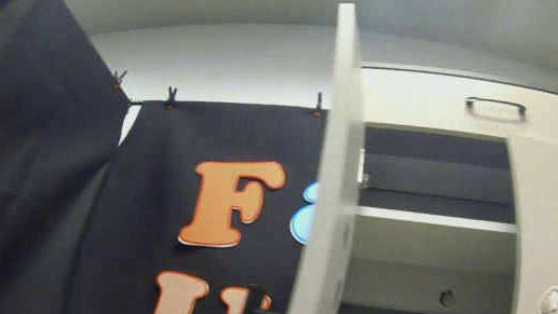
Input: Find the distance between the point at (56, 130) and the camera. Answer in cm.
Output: 84.7 centimeters.
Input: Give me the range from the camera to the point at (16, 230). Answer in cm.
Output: 65.4 centimeters.
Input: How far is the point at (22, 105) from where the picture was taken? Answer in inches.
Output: 27.5 inches.
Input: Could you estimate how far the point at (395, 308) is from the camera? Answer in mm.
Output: 619 millimeters.
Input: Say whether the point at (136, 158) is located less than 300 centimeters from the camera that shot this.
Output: Yep.
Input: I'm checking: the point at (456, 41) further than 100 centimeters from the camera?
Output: Yep.
